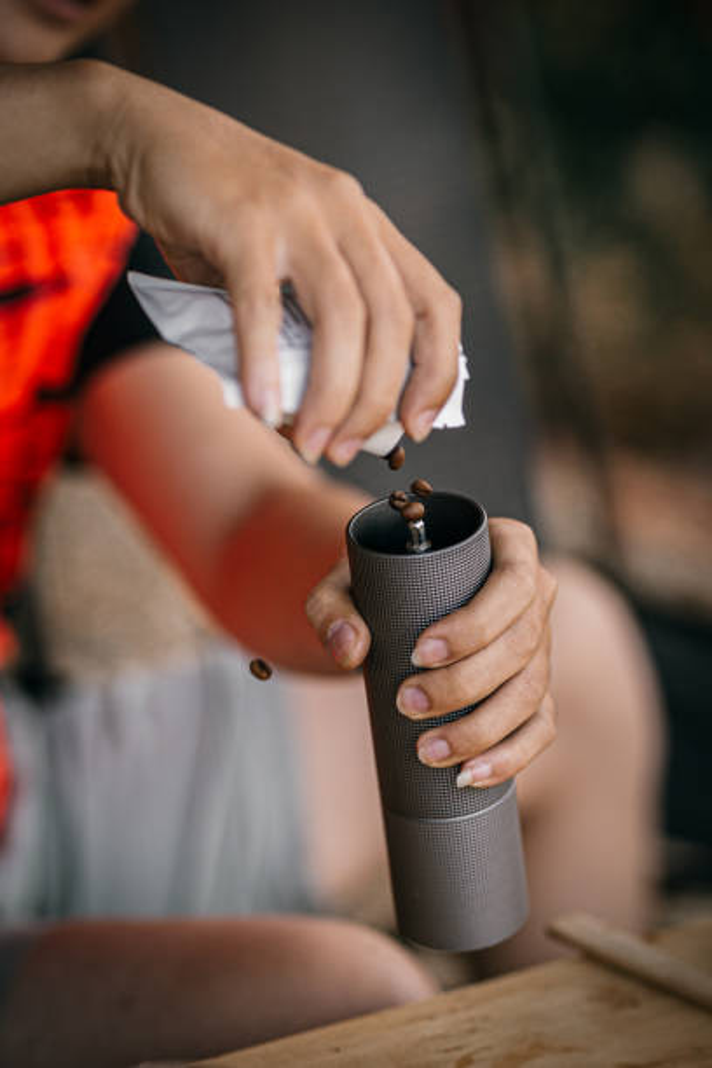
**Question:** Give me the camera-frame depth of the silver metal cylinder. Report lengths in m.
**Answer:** The distance from the camera to the silver metal cylinder is 0.521 m.

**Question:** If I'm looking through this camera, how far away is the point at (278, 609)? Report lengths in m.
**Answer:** The camera is separated from the point at (278, 609) by 0.705 m.

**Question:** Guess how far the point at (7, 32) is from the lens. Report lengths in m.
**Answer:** Relative to the camera, the point at (7, 32) sits at a depth of 0.577 m.

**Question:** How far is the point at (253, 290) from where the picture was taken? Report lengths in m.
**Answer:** Relative to the camera, the point at (253, 290) sits at a depth of 0.475 m.

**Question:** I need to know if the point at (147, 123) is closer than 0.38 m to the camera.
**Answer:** no

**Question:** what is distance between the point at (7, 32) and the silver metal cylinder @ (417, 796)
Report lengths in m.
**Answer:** From the point at (7, 32) to the silver metal cylinder @ (417, 796) it is 0.310 m.

